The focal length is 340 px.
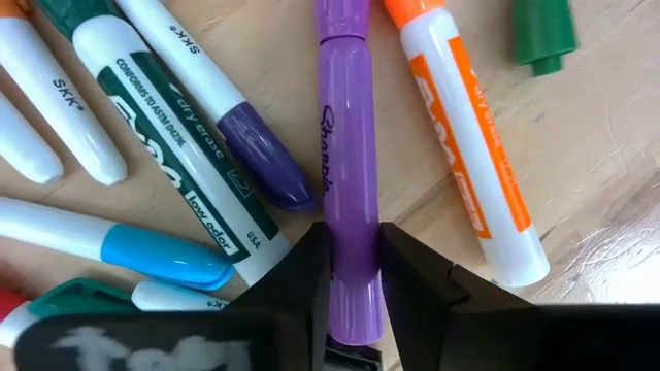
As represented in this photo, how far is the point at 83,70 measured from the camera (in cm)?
10.0

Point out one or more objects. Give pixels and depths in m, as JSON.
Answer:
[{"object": "orange-capped white marker", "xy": [465, 164], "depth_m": 0.104}, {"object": "light-blue-capped marker", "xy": [113, 247], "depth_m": 0.097}, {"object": "purple marker", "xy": [349, 215], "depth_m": 0.097}, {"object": "purple cap", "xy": [264, 160], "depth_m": 0.099}]

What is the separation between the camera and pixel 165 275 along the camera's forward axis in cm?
10.1

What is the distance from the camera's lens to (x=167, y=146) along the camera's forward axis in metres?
0.092

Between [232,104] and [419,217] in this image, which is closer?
[232,104]

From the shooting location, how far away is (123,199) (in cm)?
10.5

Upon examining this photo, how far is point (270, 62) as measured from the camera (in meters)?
0.107

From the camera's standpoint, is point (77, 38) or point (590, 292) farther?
point (590, 292)

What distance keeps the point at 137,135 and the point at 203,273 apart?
44 mm

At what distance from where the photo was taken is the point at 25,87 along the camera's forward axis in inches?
3.59

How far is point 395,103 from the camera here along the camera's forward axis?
114mm

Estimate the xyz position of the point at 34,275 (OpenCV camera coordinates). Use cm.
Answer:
(-9.1, 2.9, 10.2)

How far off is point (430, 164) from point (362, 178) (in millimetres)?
34

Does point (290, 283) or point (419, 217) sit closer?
point (290, 283)

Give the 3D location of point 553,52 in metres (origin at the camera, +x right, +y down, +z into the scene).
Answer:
(0.072, -0.042, 0.107)

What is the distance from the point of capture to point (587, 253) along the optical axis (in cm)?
13.0

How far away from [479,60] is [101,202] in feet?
0.438

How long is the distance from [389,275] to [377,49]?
72mm
